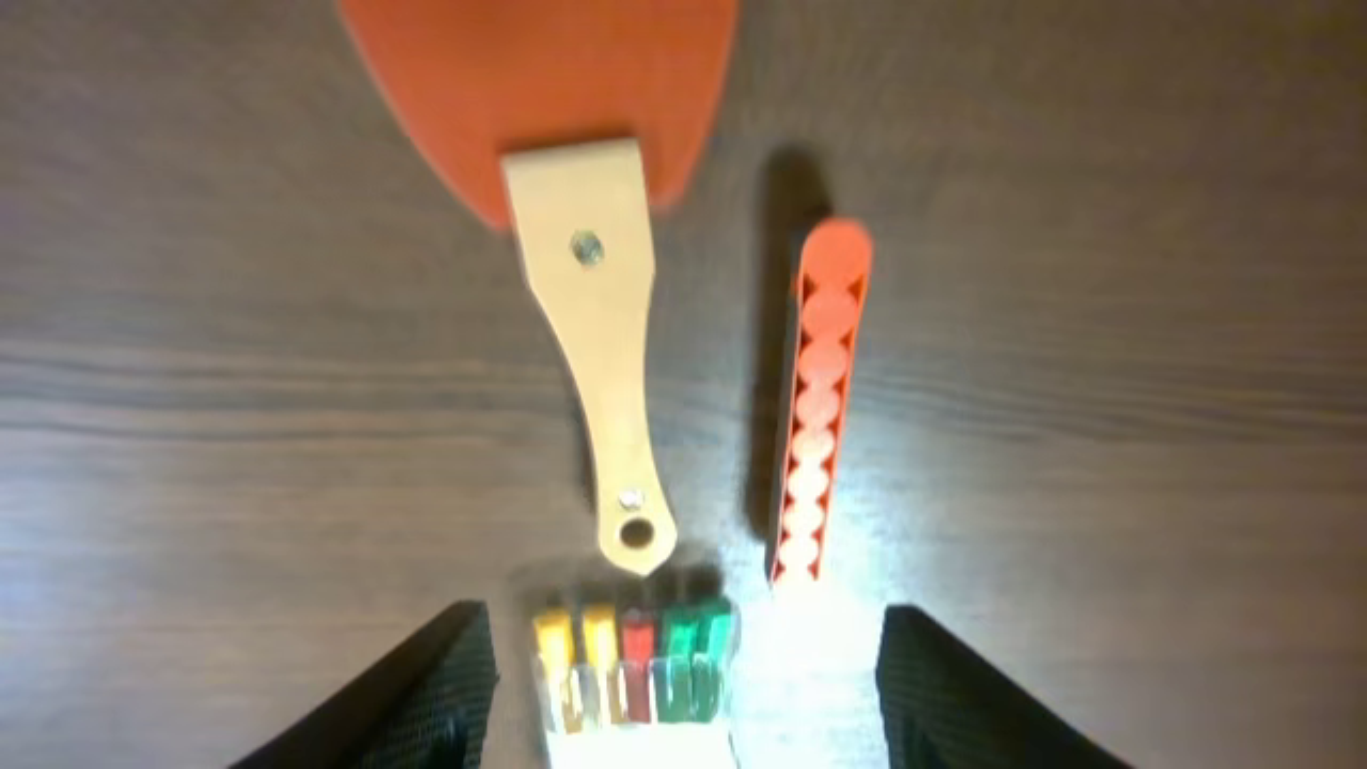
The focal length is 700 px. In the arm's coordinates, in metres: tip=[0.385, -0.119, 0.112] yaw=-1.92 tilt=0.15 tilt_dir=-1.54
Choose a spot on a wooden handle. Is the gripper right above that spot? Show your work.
Wooden handle: pixel (577, 184)
Where the gripper would land: (626, 371)
Offset right in the picture ≈ -0.011 m
Offset up in the picture ≈ 0.049 m
Picture right, in the arm's axes = (cos(yaw), sin(yaw)) = (cos(-1.92), sin(-1.92)) = (-0.342, -0.940)
Picture up, in the arm's axes = (-sin(yaw), cos(yaw)) = (0.940, -0.342)
Move = offset right * picture right + offset up * picture up = -0.011 * (-0.342, -0.940) + 0.049 * (0.940, -0.342) = (0.050, -0.006) m
Target = tip + move = (0.385, -0.119) + (0.050, -0.006) = (0.435, -0.125) m
Distance to move = sqrt(0.050^2 + (-0.006)^2) = 0.050 m
Lined up (within 0.02 m)? 0.050 >= 0.02, so no
